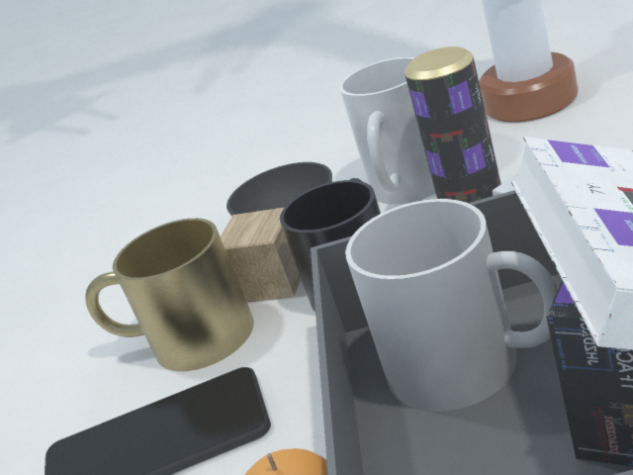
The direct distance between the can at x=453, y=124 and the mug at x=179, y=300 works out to 24 cm.
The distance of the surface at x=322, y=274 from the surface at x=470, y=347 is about 12 cm.
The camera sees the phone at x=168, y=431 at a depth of 59 cm.
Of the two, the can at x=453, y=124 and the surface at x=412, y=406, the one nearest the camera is the surface at x=412, y=406.
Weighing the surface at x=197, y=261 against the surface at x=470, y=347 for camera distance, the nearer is the surface at x=470, y=347.
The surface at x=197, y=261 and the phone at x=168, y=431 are 12 cm apart.
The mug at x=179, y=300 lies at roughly 62 cm from the camera.
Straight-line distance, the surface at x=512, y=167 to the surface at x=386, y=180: 12 cm.
